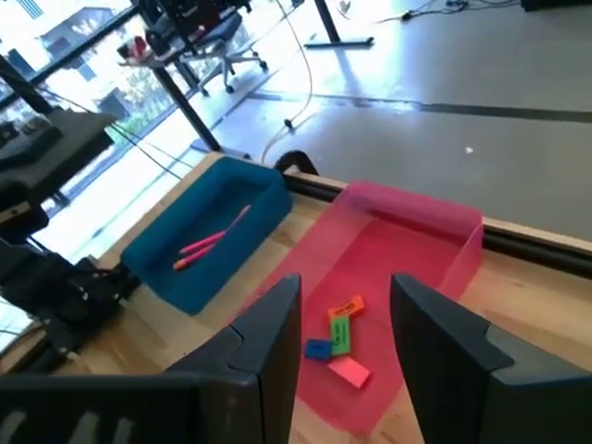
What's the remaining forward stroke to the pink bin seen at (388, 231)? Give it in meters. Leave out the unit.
0.408
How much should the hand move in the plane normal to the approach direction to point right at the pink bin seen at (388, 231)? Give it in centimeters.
right by 9.0 / down by 14.7
